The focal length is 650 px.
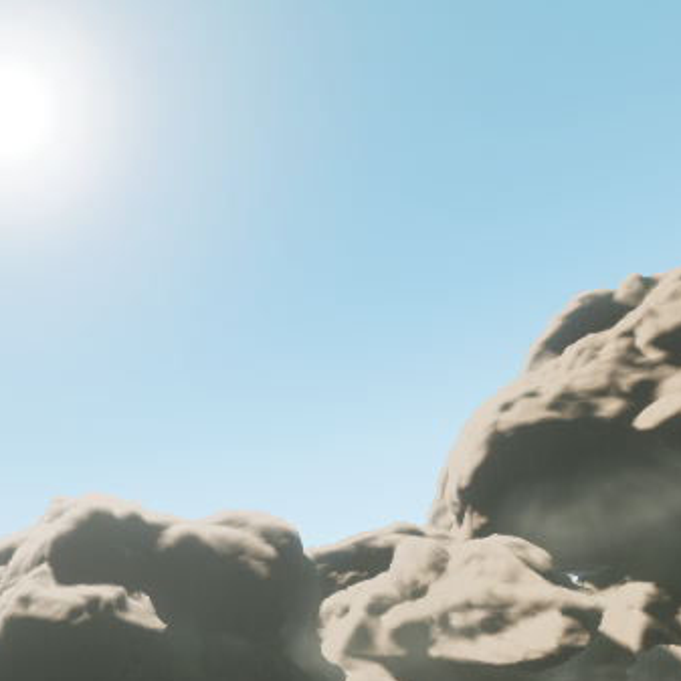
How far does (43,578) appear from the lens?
2200 inches

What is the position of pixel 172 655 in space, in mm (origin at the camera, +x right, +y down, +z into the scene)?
(-15339, 28864, 54754)

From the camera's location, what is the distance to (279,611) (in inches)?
2696

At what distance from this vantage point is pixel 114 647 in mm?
49980

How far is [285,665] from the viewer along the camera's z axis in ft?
212

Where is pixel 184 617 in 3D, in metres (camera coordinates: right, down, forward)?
(-16.08, 28.65, 61.96)

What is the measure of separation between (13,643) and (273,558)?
104ft

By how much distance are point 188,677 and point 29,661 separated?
14444mm

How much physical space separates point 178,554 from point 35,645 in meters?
21.7

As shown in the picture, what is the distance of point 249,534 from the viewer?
253ft

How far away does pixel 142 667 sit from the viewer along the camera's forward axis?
52.2 metres

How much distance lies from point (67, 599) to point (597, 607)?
203 ft

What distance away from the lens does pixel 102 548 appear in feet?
214

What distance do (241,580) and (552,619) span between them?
1466 inches

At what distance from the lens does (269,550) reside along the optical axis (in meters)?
74.4

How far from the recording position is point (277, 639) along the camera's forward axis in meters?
66.2

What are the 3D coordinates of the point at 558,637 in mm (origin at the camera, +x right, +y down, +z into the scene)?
(23826, 35208, 77982)

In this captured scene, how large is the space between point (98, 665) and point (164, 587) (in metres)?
16.2
